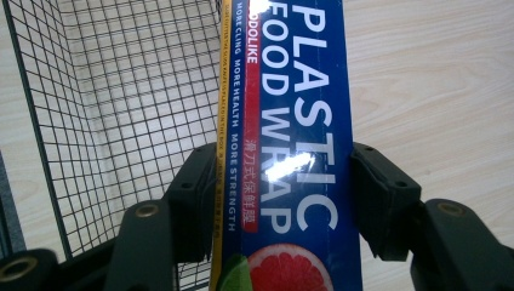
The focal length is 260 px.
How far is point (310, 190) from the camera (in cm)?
8.7
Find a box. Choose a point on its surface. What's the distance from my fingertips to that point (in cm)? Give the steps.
Where the fingertips would meet: at (279, 163), depth ≈ 11.4 cm
Box: at (286, 234), depth ≈ 8.2 cm
Ahead = object depth − fingertip depth = 8.2 − 11.4 = -3.2 cm
Right of the fingertips ≈ 0.0 cm
Down from the fingertips ≈ 2.0 cm
Total distance = √(ahead² + right² + down²) = √((-3.2)² + 0.0² + 2.0²) = 3.8 cm
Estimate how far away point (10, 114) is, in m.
0.243
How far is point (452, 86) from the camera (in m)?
0.301
